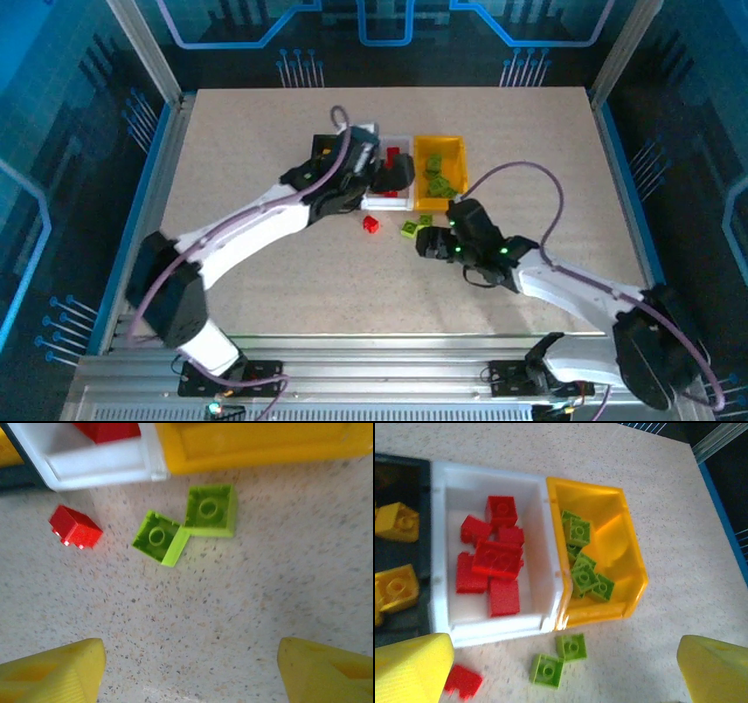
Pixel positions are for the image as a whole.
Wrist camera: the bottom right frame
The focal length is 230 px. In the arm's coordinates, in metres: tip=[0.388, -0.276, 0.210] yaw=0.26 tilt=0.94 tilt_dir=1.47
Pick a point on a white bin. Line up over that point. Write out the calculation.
White bin: pixel (438, 540)
Going straight down, the gripper lands at: (490, 650)
Offset right in the image ≈ -0.067 m
Offset up in the image ≈ 0.090 m
Image right, in the arm's axes = (cos(yaw), sin(yaw)) = (cos(0.26), sin(0.26)) = (0.966, 0.257)
Image up, in the arm's axes = (-sin(yaw), cos(yaw)) = (-0.257, 0.966)
Move = offset right × image right + offset up × image up = -0.067 × (0.966, 0.257) + 0.090 × (-0.257, 0.966) = (-0.088, 0.070) m
New position = tip + move = (0.388, -0.276) + (-0.088, 0.070) = (0.300, -0.206) m
Length of the move = √((-0.088)² + 0.070²) = 0.112 m
Lined up before moving (within 0.02 m)? 0.112 ≥ 0.02, so no
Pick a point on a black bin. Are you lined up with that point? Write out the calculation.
Black bin: pixel (404, 554)
Going straight down, the gripper lands at: (490, 650)
Offset right in the image ≈ -0.106 m
Offset up in the image ≈ 0.100 m
Image right, in the arm's axes = (cos(yaw), sin(yaw)) = (cos(0.26), sin(0.26)) = (0.966, 0.257)
Image up, in the arm's axes = (-sin(yaw), cos(yaw)) = (-0.257, 0.966)
Move = offset right × image right + offset up × image up = -0.106 × (0.966, 0.257) + 0.100 × (-0.257, 0.966) = (-0.128, 0.069) m
New position = tip + move = (0.388, -0.276) + (-0.128, 0.069) = (0.260, -0.207) m
Length of the move = √((-0.128)² + 0.069²) = 0.145 m
Lined up (within 0.02 m)? 0.145 ≥ 0.02, so no
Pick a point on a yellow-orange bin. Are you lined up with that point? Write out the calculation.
Yellow-orange bin: pixel (635, 571)
Going straight down, the gripper lands at: (490, 650)
Offset right in the image ≈ 0.163 m
Offset up in the image ≈ 0.098 m
Image right, in the arm's axes = (cos(yaw), sin(yaw)) = (cos(0.26), sin(0.26)) = (0.966, 0.257)
Image up, in the arm's axes = (-sin(yaw), cos(yaw)) = (-0.257, 0.966)
Move = offset right × image right + offset up × image up = 0.163 × (0.966, 0.257) + 0.098 × (-0.257, 0.966) = (0.132, 0.137) m
New position = tip + move = (0.388, -0.276) + (0.132, 0.137) = (0.520, -0.139) m
Length of the move = √(0.132² + 0.137²) = 0.190 m
Lined up (within 0.02 m)? 0.190 ≥ 0.02, so no
